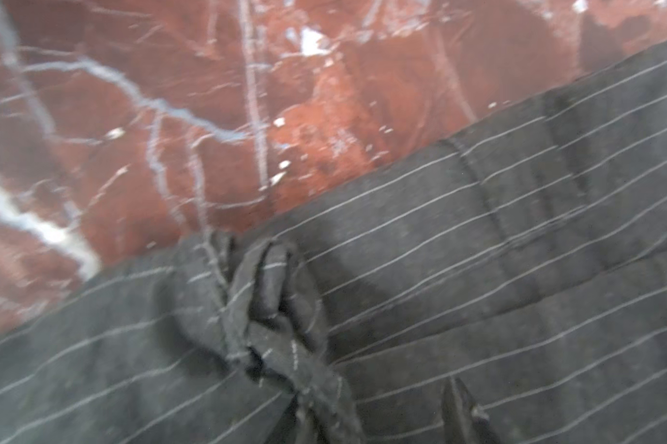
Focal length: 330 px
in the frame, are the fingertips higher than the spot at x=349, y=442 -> Yes.
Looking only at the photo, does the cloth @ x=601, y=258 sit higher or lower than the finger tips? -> Higher.
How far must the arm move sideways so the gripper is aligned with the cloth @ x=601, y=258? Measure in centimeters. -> Right 8.6 centimeters.
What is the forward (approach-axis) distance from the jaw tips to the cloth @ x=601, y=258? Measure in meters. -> ~0.040 meters.
